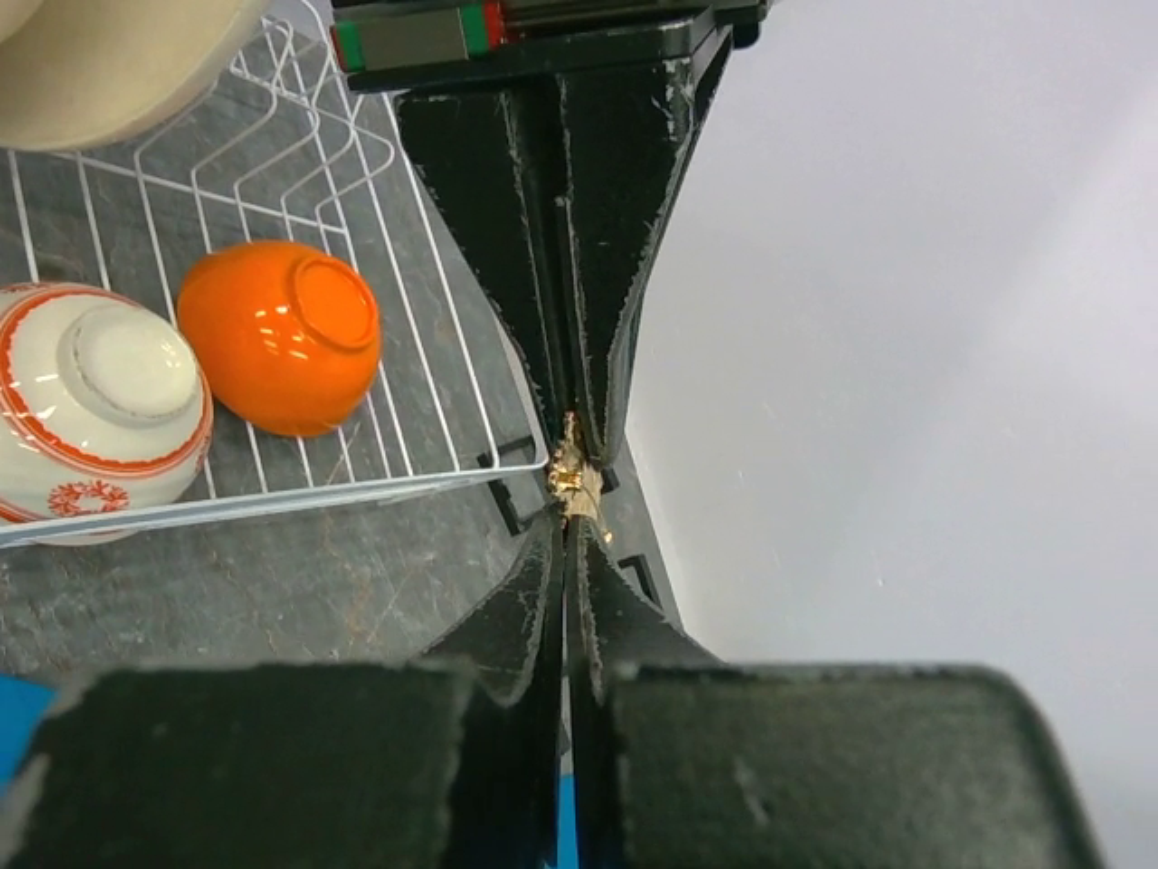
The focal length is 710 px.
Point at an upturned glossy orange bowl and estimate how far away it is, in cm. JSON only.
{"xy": [281, 334], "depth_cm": 35.7}
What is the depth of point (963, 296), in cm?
63.0
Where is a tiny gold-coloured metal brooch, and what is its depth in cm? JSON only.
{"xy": [576, 482], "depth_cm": 15.1}
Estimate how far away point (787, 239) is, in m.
0.722
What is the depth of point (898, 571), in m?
0.651
